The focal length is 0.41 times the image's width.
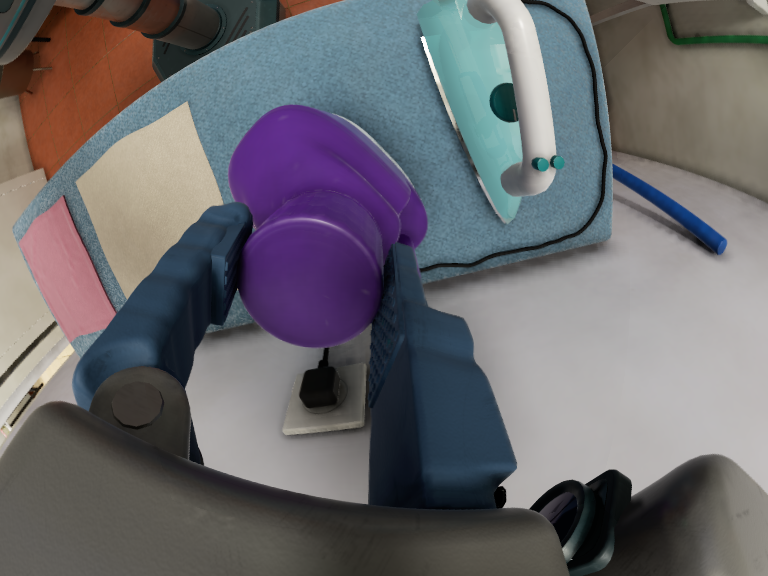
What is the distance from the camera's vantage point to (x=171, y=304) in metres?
0.061

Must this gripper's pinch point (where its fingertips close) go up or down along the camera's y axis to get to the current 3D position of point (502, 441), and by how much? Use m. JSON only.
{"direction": "down", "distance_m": 0.037}

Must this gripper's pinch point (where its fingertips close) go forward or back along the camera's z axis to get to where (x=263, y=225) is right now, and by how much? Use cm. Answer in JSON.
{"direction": "back", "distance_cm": 4.4}

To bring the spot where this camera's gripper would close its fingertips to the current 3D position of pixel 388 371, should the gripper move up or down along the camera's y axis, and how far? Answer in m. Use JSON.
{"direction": "down", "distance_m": 0.031}

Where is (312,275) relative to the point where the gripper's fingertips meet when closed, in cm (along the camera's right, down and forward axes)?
(-2.4, 0.3, -3.5)

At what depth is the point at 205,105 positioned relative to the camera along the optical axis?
1.006ft

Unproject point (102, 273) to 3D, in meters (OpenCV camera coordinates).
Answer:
(-0.520, -0.027, 0.414)

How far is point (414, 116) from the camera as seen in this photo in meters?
0.330

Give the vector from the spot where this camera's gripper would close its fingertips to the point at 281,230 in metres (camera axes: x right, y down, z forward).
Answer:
(-0.033, -0.012, -0.044)

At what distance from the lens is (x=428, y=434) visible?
0.050m

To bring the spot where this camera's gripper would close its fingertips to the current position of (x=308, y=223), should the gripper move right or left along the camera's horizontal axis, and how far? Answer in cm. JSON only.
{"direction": "left", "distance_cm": 2.3}

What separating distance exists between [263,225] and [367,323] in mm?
53

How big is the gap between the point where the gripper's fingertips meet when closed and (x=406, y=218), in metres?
0.132

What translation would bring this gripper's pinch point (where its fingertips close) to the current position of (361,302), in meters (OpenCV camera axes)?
(-0.007, 0.013, -0.030)

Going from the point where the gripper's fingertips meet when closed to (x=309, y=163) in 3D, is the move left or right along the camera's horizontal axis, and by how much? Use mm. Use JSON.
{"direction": "left", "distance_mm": 36}

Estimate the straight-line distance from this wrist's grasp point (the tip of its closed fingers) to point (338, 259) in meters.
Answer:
0.041

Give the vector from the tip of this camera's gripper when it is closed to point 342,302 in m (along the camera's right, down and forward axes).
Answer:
(-0.014, 0.013, -0.030)

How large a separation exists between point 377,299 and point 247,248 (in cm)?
5.1

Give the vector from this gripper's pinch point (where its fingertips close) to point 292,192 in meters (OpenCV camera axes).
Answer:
(-0.043, -0.039, 0.000)

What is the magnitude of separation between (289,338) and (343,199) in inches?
2.44
